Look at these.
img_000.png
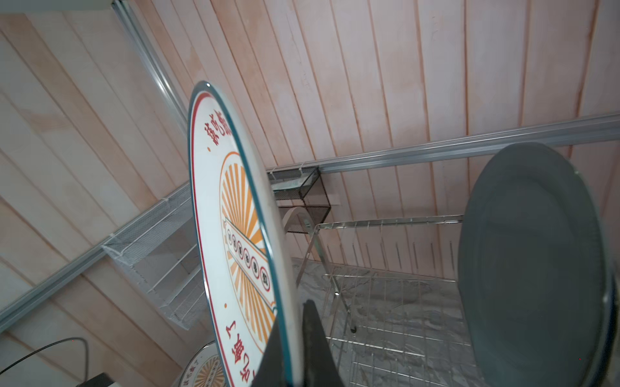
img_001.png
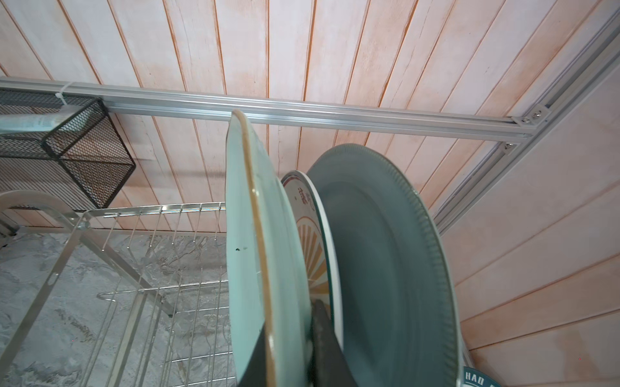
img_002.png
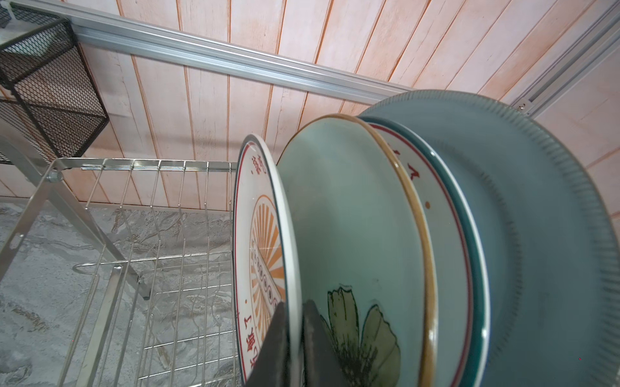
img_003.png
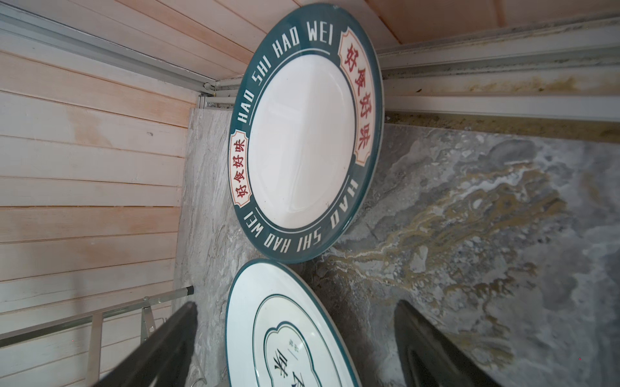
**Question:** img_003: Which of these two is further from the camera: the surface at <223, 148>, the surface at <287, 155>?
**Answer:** The surface at <223, 148>, by depth.

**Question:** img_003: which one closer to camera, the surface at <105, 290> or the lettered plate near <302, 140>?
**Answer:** Pretty sure it's the lettered plate near <302, 140>.

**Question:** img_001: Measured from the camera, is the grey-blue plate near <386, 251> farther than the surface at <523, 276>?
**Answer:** no

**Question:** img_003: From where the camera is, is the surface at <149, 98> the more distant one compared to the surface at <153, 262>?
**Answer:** no

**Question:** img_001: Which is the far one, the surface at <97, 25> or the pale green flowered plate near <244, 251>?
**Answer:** The surface at <97, 25>.

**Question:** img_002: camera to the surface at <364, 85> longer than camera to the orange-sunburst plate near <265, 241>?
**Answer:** yes

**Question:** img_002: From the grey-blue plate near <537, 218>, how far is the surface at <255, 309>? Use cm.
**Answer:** Just about 17.9 cm.

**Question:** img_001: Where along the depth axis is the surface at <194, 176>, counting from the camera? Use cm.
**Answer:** Around 51.0 cm.

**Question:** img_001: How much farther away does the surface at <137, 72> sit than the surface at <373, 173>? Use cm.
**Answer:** Close to 21.6 cm.

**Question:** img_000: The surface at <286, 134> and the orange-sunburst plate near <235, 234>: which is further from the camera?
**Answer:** The surface at <286, 134> is more distant.

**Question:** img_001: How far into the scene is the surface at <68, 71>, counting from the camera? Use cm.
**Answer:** That's 35.4 cm.

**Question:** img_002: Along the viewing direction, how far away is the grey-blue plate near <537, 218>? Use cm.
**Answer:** I'd estimate 9.8 cm.

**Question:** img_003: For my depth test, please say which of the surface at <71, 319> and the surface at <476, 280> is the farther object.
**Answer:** Probably the surface at <71, 319>.

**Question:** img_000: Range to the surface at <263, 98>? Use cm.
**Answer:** It's about 61.4 cm away.

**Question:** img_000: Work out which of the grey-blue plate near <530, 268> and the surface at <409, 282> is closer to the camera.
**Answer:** The grey-blue plate near <530, 268> is nearer the lens.

